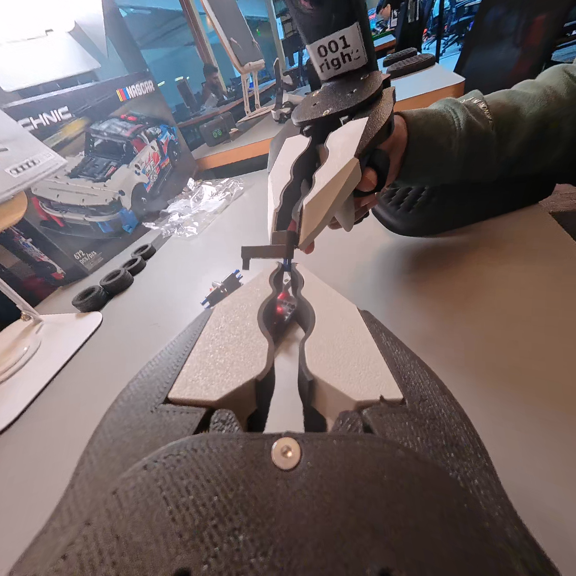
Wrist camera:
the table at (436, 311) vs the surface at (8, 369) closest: the table at (436, 311)
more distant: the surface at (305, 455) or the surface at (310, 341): the surface at (310, 341)
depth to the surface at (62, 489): 7.4 inches
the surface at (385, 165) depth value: 6.6 inches
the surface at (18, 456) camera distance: 8.7 inches
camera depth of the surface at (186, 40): 165.5 inches
